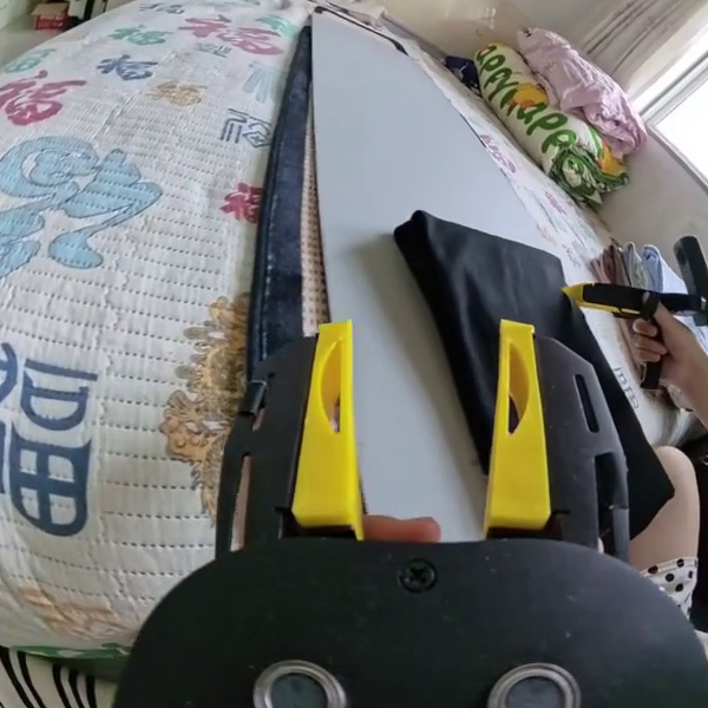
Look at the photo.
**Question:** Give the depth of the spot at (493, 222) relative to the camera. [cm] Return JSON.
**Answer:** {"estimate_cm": 62.5}

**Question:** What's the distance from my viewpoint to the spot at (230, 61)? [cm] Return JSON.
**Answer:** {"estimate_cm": 51.4}

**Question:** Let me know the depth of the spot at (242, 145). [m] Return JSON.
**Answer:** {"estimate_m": 0.411}

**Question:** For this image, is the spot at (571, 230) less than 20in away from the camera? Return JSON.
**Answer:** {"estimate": false}

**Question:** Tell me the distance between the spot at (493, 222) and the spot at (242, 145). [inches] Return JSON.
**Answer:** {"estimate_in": 20.2}

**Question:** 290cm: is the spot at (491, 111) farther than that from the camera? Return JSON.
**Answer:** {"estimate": false}

